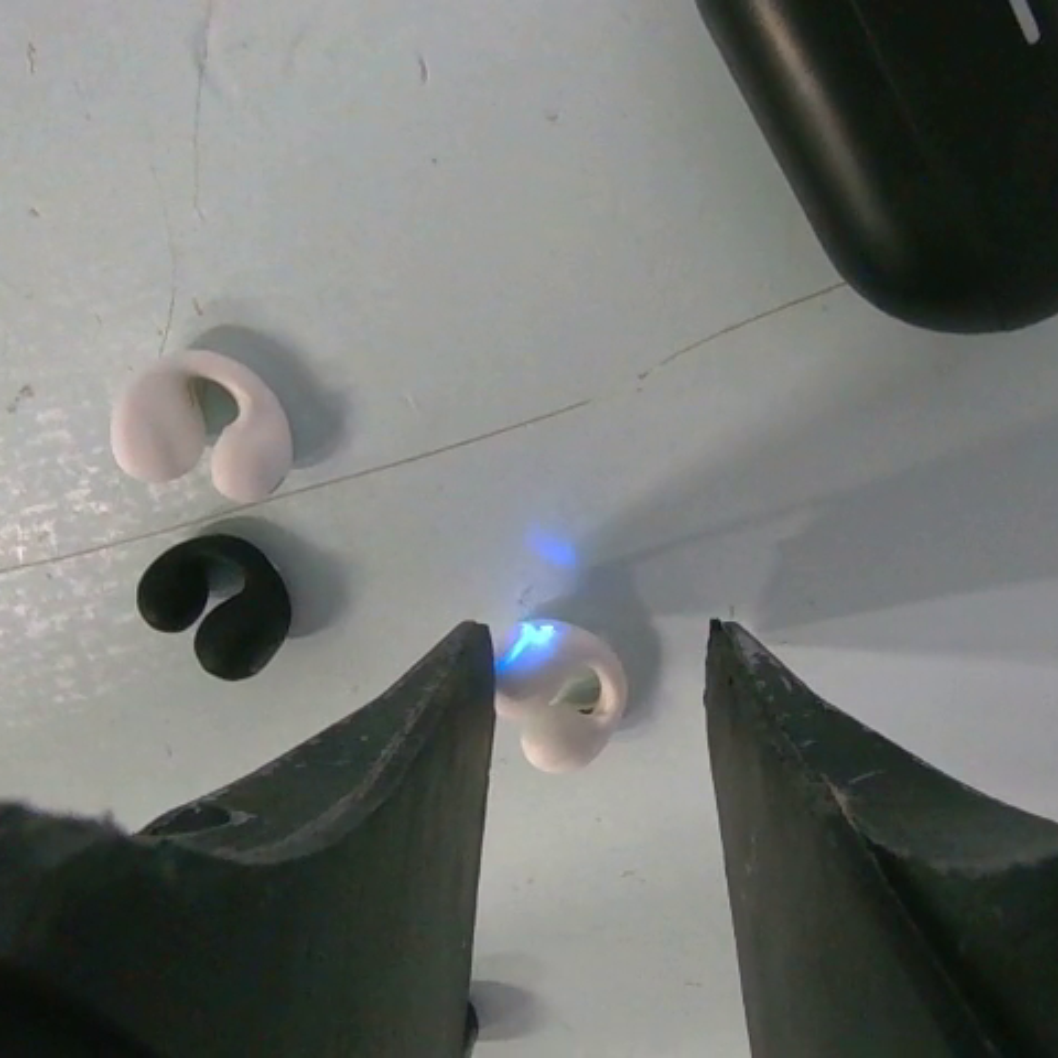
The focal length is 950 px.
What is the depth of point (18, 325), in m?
0.159
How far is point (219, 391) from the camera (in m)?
0.153
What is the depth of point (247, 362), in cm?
15.3
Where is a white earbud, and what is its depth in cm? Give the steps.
Position in the image: (155, 413)
Opposite edges: (118, 403), (292, 441)
Span in the image = √((292 − 118)² + (441 − 403)²) = 178 px
True span ≈ 2.7 cm
Distance from the camera = focal length × true span ÷ span in the image = 950 × 2.7 ÷ 178 = 14.4 cm
